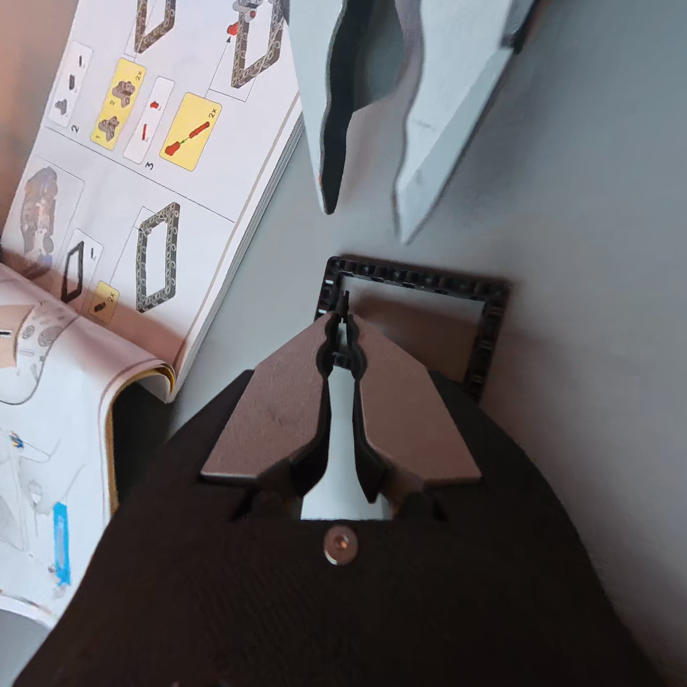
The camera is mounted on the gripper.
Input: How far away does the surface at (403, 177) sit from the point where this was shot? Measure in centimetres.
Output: 10.2
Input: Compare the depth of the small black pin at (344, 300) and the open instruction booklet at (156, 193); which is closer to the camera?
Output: small black pin
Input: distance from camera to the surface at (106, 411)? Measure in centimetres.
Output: 13.8
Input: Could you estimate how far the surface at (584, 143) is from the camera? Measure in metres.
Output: 0.128
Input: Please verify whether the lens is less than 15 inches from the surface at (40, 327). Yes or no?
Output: yes
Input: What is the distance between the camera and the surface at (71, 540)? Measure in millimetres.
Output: 182
